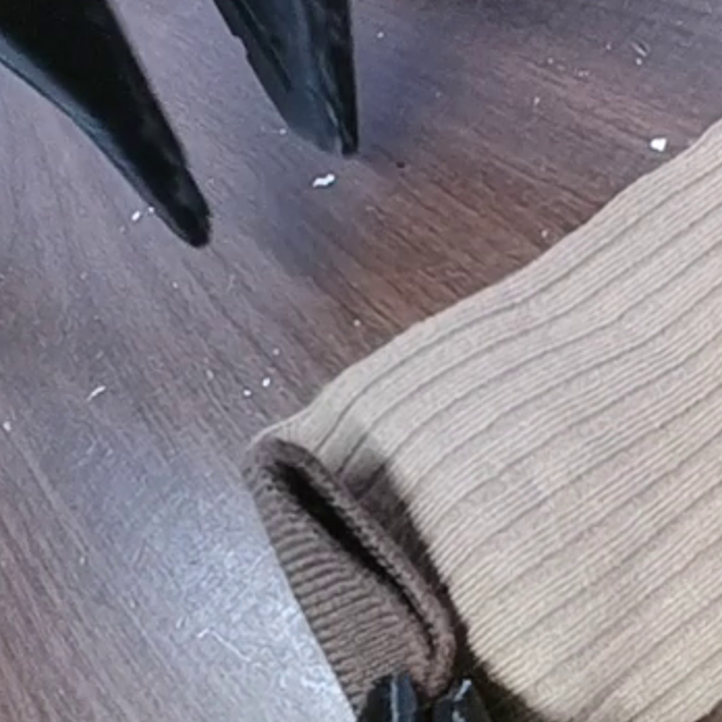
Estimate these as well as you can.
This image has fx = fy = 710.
With the brown knit cuff seen at (378,619) as the goal, is the required motion of the tan ribbed sock seen at (615,474) to the left or to the right in the image? Left.
In image coordinates, must the tan ribbed sock seen at (615,474) move up or down to reach the brown knit cuff seen at (378,619)? Down.
Does a 0.0082 metres forward stroke of the gripper leave the fingertips short of the tan ribbed sock seen at (615,474)? Yes.
